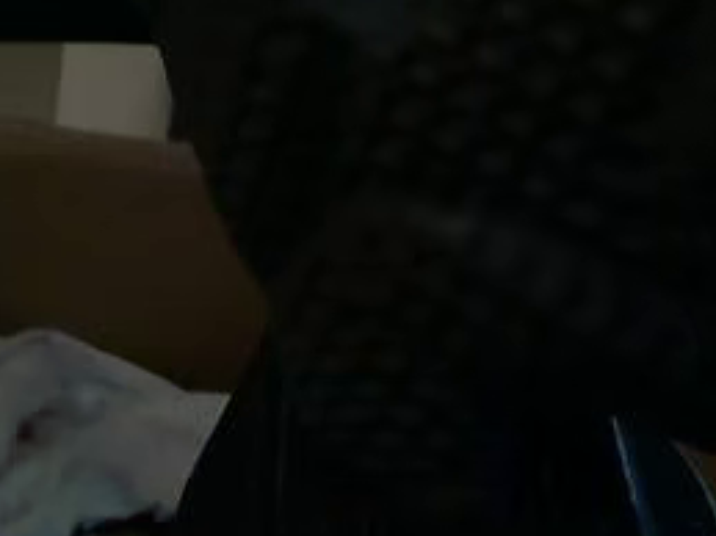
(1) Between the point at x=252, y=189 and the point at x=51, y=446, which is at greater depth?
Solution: The point at x=51, y=446 is deeper.
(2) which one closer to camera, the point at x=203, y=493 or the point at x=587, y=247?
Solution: The point at x=587, y=247, it seems.
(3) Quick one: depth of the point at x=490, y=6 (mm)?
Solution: It's 50 mm away.
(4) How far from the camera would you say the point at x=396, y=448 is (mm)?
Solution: Roughly 65 mm.
